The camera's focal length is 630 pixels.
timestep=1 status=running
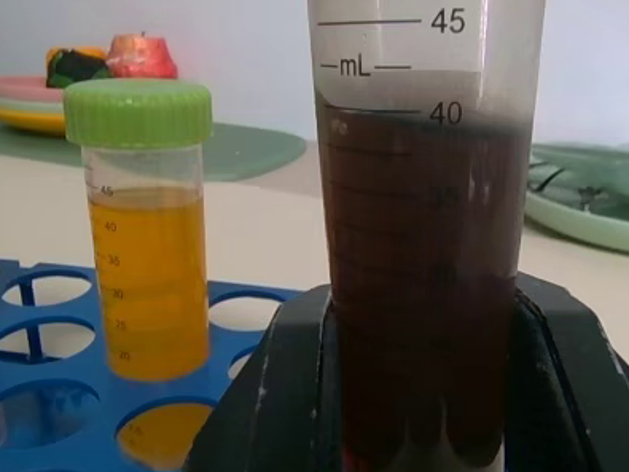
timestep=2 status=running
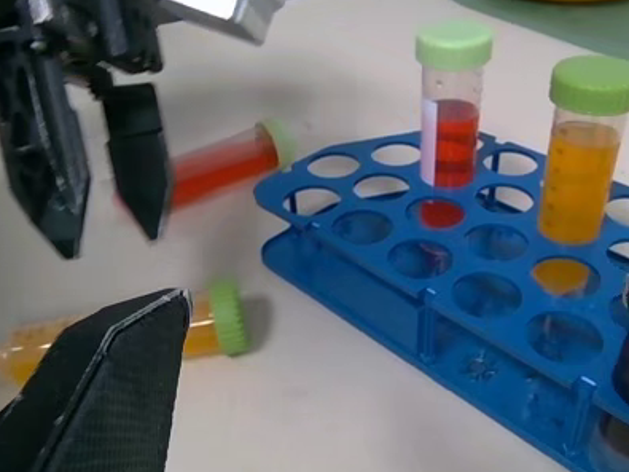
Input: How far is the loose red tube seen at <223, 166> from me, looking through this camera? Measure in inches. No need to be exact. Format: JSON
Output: {"value_in": 16}
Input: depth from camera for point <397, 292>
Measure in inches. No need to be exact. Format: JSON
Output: {"value_in": 10}
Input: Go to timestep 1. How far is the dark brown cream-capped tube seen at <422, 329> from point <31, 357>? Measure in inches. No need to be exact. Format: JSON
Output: {"value_in": 6}
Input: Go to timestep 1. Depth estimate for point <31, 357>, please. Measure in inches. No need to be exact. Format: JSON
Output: {"value_in": 8}
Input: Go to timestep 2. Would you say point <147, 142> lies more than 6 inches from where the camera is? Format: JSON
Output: {"value": true}
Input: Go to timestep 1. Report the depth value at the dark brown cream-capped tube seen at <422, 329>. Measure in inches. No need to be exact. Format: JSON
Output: {"value_in": 3}
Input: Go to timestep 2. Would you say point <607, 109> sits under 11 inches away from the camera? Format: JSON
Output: {"value": true}
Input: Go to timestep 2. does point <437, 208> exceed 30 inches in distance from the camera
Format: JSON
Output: {"value": false}
